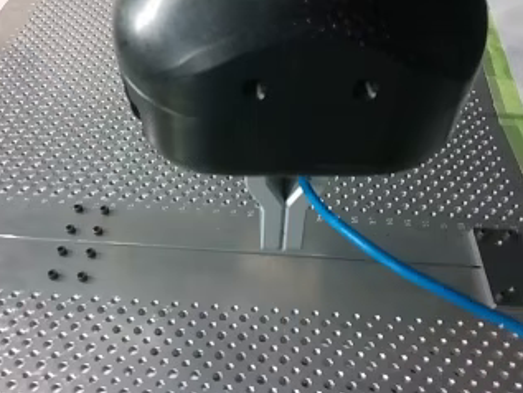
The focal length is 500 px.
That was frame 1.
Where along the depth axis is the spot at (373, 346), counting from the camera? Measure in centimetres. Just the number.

47.5

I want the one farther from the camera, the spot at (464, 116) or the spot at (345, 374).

spot at (464, 116)

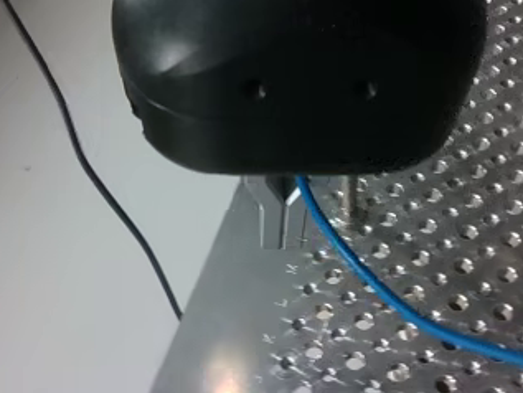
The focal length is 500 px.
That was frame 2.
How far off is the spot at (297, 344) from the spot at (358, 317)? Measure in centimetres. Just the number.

3.3

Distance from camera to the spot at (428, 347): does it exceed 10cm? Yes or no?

Yes

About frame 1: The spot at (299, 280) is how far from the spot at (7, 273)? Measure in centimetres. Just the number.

30.1

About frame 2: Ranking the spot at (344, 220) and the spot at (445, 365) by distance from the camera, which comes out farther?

spot at (344, 220)

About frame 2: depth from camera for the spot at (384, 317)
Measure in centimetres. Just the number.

24.7

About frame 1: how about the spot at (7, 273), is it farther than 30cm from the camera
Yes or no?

Yes

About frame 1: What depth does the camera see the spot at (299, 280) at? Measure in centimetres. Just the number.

51.9

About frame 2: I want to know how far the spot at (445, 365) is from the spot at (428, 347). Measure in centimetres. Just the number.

1.0

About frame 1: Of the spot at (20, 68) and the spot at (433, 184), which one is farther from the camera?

spot at (20, 68)

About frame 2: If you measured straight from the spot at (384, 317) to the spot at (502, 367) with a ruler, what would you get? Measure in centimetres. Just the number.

5.4

